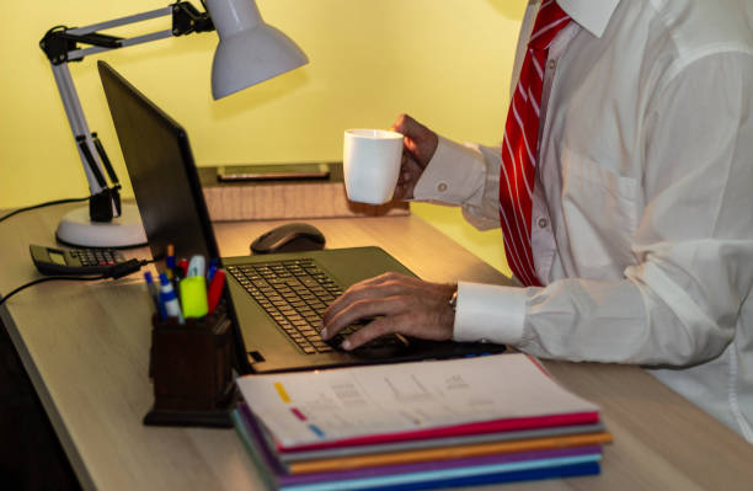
[request] Please work out how wide the pen holder at (192, 372) is.
(A) 0.08 m (B) 0.15 m
[reply] A
[request] Depth estimate for the pen holder at (192, 372), please.
(A) 1.22 m (B) 3.02 m (C) 1.92 m
[reply] A
